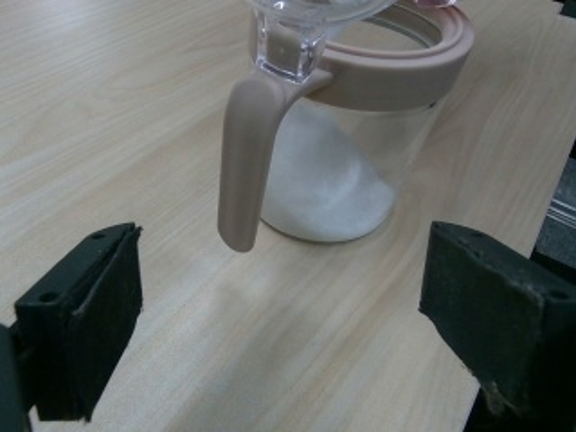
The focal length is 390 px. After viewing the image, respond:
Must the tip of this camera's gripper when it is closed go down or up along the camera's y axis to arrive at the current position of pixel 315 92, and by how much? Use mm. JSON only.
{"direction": "up", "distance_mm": 47}

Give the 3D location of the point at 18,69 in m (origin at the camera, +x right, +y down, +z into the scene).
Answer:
(-0.182, -0.099, 0.247)

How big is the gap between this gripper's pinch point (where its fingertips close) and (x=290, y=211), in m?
0.062

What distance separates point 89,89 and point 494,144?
0.261 meters

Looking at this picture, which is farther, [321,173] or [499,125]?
[499,125]

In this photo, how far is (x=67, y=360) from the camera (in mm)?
60

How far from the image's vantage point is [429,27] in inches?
6.11

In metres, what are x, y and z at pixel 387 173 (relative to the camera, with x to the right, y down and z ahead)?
(0.040, -0.017, 0.164)

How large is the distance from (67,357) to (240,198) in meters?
0.079

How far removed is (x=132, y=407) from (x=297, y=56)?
0.125 metres

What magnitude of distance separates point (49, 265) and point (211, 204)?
0.254 ft

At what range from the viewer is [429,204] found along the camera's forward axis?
214mm

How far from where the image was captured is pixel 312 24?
104 millimetres

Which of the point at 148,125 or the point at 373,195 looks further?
the point at 148,125

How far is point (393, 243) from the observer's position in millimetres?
192

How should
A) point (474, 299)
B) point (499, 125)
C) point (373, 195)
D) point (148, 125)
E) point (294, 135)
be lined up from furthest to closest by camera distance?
1. point (499, 125)
2. point (148, 125)
3. point (373, 195)
4. point (294, 135)
5. point (474, 299)

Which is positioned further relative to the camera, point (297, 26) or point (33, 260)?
point (33, 260)

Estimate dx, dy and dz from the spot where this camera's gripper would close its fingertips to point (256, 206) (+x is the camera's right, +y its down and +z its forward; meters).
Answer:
(-0.010, -0.011, 0.020)

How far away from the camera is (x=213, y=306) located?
15.7 centimetres

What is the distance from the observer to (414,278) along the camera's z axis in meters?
0.181

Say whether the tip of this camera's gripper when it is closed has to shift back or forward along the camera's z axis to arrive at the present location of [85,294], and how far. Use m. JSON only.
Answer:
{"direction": "back", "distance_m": 0.048}

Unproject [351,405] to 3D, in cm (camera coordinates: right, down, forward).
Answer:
(2.2, 6.8, 14.1)

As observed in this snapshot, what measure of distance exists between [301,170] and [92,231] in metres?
0.100

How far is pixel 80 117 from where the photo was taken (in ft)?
0.731

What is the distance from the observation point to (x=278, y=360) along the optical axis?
0.147 metres

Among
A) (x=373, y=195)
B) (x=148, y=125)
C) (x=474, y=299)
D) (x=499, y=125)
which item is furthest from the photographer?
(x=499, y=125)

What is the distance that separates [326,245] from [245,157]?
0.261 feet
